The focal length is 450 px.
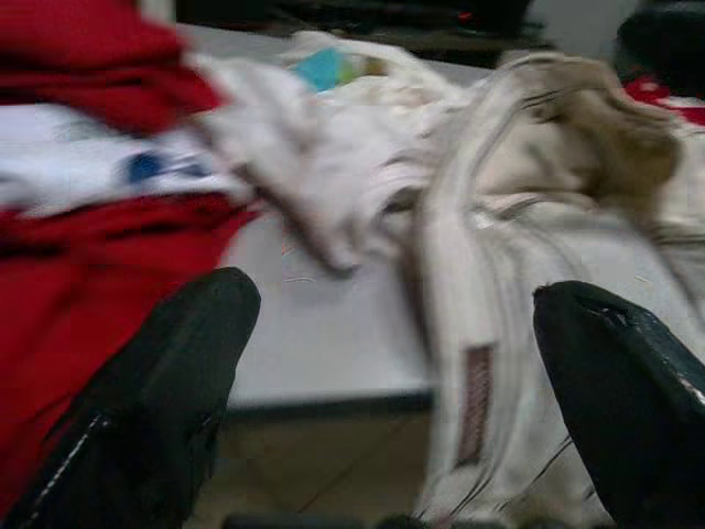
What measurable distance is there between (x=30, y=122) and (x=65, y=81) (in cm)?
2.4

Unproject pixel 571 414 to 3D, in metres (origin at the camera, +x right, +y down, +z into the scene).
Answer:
(0.040, 0.029, 0.083)

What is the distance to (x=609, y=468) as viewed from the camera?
0.236 ft

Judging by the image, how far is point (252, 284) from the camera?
101mm

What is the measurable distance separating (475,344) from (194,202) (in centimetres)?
15.9

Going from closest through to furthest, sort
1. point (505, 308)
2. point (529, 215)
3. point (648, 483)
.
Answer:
point (648, 483), point (505, 308), point (529, 215)

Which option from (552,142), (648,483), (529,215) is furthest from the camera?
(552,142)

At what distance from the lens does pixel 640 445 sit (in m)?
0.065

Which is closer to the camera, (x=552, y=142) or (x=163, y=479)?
(x=163, y=479)

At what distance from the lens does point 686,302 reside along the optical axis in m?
0.235

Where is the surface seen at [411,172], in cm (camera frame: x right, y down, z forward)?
(3.0, -5.3, 26.0)

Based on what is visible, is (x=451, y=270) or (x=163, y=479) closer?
(x=163, y=479)

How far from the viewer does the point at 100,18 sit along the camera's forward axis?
201 millimetres

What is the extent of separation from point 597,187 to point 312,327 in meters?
0.253

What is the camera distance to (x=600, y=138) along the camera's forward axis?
321 mm

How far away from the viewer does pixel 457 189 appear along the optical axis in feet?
0.879

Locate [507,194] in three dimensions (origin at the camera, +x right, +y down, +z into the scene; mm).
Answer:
(102, -47, 309)

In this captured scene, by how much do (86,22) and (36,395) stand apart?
0.158 m

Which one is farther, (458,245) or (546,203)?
(546,203)

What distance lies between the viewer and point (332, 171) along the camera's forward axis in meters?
0.245

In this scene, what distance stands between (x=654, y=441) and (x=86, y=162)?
0.747ft

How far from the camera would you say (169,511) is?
0.214 feet

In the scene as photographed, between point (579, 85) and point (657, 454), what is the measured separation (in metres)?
0.313
